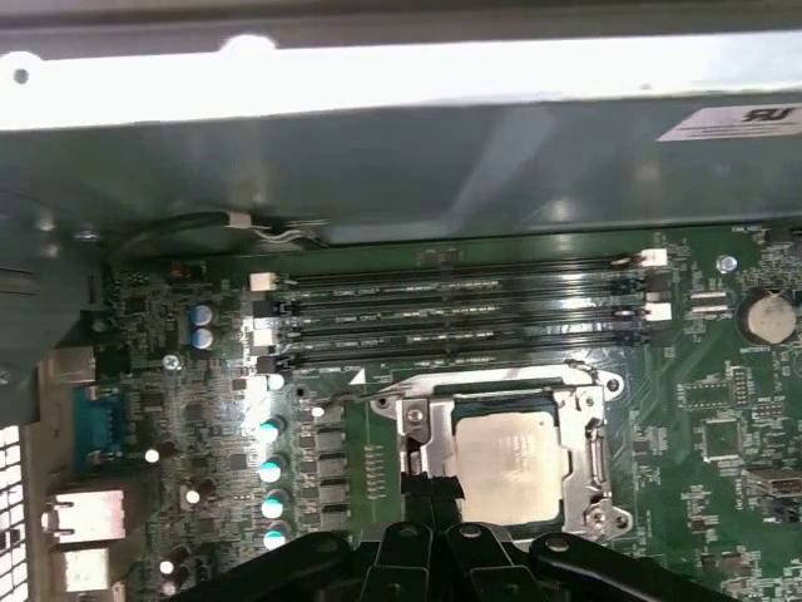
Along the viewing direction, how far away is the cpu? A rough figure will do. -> around 8 inches
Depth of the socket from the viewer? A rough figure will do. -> around 8 inches
